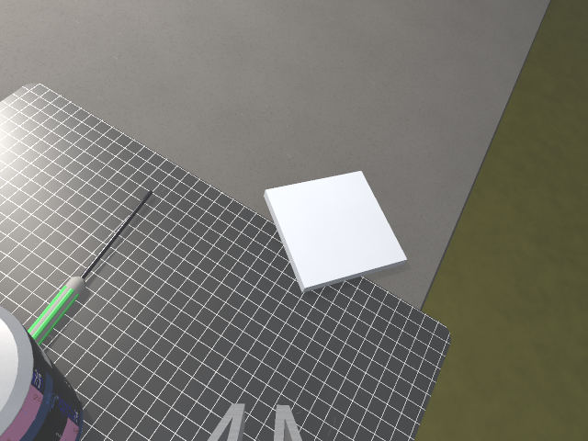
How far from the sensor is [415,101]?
1.589ft

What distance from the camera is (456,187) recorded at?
43.5 cm

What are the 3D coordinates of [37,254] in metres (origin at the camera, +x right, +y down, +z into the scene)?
(-0.174, 0.023, 0.329)

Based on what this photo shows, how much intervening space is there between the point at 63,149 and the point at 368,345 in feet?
0.896

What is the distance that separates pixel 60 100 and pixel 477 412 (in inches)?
45.39

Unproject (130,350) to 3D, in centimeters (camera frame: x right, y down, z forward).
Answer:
(-10.3, 8.2, 30.8)

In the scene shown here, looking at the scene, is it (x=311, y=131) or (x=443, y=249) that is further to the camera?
(x=311, y=131)

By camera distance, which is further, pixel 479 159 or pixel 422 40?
pixel 422 40

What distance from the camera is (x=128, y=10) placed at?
472mm

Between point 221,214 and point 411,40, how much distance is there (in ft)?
1.023

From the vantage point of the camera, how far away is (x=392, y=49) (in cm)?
52.1

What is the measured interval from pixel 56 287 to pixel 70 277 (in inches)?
0.41

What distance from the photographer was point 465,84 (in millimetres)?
514

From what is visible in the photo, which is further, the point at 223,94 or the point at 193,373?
the point at 223,94

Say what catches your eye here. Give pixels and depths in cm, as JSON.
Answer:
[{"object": "screwdriver", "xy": [73, 288], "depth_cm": 31.0}, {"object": "tile", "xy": [333, 230], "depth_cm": 37.5}]

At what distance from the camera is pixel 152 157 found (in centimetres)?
38.8

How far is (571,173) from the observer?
1686mm

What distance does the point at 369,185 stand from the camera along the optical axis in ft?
1.368
